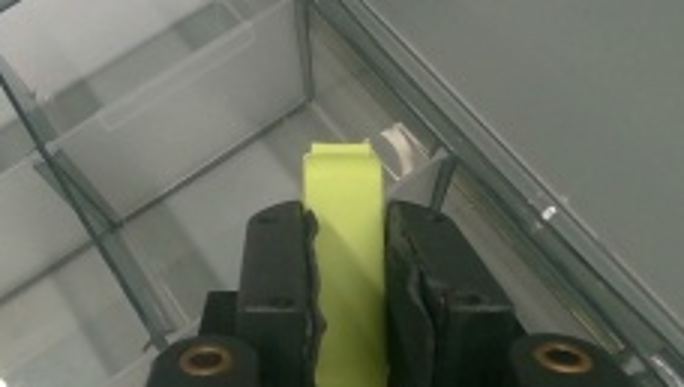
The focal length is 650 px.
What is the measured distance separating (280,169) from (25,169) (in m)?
0.07

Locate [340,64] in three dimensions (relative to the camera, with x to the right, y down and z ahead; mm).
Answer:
(-1, -32, 162)

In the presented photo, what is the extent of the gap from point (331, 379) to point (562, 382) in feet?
0.10

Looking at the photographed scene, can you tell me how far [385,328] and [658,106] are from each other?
0.12 meters

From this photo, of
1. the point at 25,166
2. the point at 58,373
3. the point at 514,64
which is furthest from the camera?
the point at 514,64

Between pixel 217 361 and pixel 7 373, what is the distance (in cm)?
10.8

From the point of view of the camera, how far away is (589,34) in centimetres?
18.1

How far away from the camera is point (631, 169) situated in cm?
16.4

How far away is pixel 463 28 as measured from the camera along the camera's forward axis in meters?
0.18

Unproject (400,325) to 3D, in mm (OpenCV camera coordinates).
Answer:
(7, 17, 84)

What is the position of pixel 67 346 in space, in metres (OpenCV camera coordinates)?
(-0.066, 0.037, 0.151)

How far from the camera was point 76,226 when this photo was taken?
15.1 centimetres

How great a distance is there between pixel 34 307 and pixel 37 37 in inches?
2.66

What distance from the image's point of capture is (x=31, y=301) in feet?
0.51

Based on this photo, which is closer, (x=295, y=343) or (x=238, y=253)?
(x=295, y=343)

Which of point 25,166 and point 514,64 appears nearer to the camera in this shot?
point 25,166

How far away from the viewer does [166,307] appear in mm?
154

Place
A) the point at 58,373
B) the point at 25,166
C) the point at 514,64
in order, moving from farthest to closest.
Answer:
the point at 514,64 > the point at 58,373 > the point at 25,166

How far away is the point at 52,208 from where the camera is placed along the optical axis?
0.14 metres

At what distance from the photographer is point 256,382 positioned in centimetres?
6.3

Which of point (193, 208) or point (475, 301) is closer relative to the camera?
point (475, 301)

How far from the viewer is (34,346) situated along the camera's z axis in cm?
15.0

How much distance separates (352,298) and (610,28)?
0.425 feet
